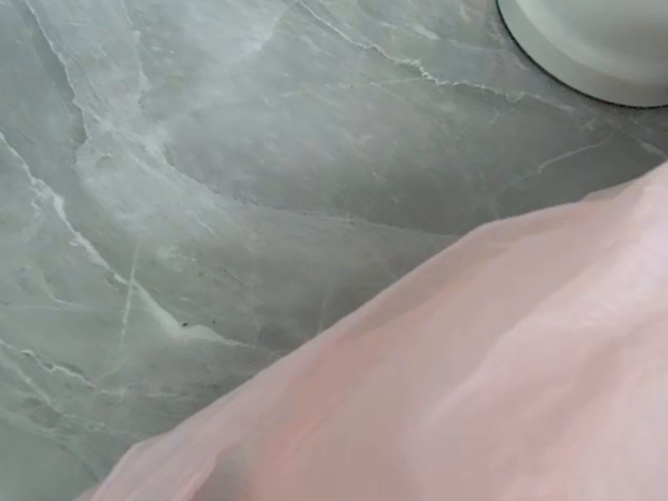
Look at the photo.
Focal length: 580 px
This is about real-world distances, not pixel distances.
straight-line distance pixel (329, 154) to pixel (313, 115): 2.1 centimeters.
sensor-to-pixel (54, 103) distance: 24.0 centimeters.
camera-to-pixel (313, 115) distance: 25.4 centimeters.
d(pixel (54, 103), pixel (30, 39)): 3.5 centimeters.
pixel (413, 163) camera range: 24.9 centimeters.
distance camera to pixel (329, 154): 24.5 centimeters.
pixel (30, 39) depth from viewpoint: 25.5 centimeters.
